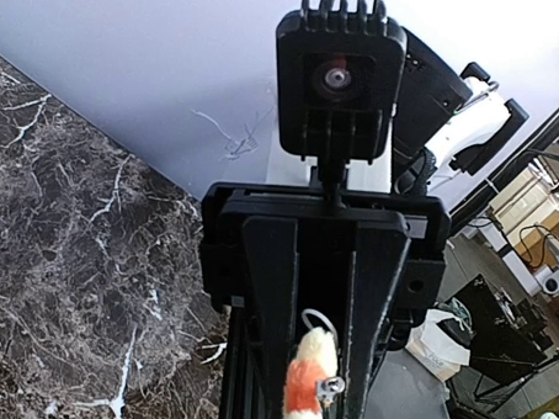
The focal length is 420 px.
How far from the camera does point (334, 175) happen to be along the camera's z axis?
157 millimetres

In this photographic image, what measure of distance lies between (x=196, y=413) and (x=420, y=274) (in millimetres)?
332

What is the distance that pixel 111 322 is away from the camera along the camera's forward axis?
1.364 ft

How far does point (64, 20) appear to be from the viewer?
0.612 metres

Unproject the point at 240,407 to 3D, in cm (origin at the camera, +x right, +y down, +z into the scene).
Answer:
(-4.5, 22.7, 44.9)

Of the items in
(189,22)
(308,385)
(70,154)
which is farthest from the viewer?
(189,22)

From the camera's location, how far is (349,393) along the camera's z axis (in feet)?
0.358

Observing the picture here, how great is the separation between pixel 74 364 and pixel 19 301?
0.268ft

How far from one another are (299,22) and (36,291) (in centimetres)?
38.9

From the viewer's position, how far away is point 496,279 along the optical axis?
394.5 cm

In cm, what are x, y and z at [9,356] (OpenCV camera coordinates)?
(-23.8, 12.7, 30.3)

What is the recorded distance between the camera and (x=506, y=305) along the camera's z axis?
343.7 cm

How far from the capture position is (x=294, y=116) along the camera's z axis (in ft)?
0.420

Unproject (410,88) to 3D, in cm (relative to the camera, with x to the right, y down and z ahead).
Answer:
(6.8, -6.4, 20.8)

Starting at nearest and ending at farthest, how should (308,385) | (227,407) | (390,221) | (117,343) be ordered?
(308,385) < (390,221) < (117,343) < (227,407)

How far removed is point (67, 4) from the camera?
1.970 feet

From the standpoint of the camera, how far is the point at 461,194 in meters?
0.772

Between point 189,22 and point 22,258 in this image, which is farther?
point 189,22

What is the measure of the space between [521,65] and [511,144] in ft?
0.505

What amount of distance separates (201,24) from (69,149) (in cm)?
28.3

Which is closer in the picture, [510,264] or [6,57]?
[6,57]

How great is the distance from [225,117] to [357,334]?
62.0 centimetres

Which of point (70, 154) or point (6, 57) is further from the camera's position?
point (6, 57)
